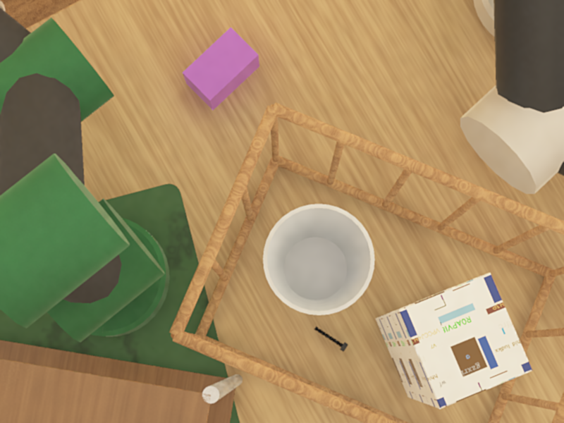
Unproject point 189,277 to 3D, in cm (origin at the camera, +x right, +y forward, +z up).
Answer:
(-7.9, 89.1, -5.6)

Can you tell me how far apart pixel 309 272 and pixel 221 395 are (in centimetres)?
30.4

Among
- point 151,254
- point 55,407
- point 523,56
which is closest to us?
point 55,407

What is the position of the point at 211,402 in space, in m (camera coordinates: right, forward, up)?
(-0.038, 0.568, -0.104)

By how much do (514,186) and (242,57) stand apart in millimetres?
251

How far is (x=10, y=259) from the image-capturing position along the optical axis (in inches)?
24.40

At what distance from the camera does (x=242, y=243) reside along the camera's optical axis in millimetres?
885

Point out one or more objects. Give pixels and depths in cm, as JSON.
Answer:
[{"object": "box", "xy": [454, 343], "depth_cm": 70.0}, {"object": "cup", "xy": [319, 259], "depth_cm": 88.8}]

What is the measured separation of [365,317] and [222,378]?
132mm

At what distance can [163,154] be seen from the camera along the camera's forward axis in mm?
907

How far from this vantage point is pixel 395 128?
910mm

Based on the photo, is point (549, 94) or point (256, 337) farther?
point (256, 337)

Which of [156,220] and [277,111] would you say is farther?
[156,220]

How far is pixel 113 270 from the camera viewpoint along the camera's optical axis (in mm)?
746

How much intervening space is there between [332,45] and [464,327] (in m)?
0.324

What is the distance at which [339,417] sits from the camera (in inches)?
34.51

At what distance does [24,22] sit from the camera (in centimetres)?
149.2

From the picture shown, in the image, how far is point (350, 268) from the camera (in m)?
0.871
